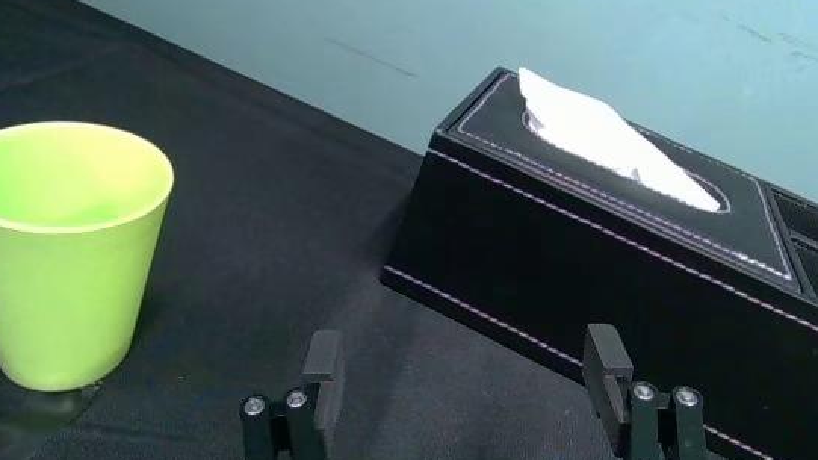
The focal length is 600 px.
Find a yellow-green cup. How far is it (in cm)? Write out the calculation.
Pixel: (59, 203)
Edge pixels: (42, 123), (115, 367)
Apparent span = sqrt((115 - 42)^2 + (367 - 123)^2) = 255 px
Actual span ≈ 9.3 cm
Depth = focal length * actual span / apparent span = 600 * 9.3 / 255 = 21.9 cm
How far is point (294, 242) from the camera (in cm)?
32.2
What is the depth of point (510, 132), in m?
0.29
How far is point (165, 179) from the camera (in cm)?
20.5
